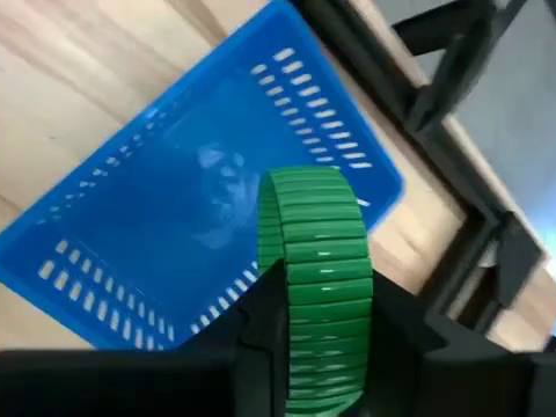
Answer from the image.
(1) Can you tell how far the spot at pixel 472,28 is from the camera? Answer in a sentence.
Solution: The camera is separated from the spot at pixel 472,28 by 0.226 m.
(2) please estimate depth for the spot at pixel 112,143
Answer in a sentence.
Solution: The spot at pixel 112,143 lies at roughly 0.137 m from the camera.
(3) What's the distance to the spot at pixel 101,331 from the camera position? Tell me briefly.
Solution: The depth of the spot at pixel 101,331 is 0.148 m.
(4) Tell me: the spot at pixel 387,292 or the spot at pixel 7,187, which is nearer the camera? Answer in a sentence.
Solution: Comparing the spot at pixel 387,292 and the spot at pixel 7,187, the smaller distance from the camera belongs to the spot at pixel 387,292.
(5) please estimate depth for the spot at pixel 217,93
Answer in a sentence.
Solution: The depth at the spot at pixel 217,93 is 0.205 m.
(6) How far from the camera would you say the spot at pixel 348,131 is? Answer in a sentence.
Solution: The range from the camera to the spot at pixel 348,131 is 0.191 m.
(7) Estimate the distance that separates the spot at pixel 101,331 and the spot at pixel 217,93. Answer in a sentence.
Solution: The Euclidean distance from the spot at pixel 101,331 to the spot at pixel 217,93 measures 0.130 m.
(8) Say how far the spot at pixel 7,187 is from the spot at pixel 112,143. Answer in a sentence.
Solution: In the real scene, the spot at pixel 7,187 and the spot at pixel 112,143 are separated by 0.076 m, point to point.
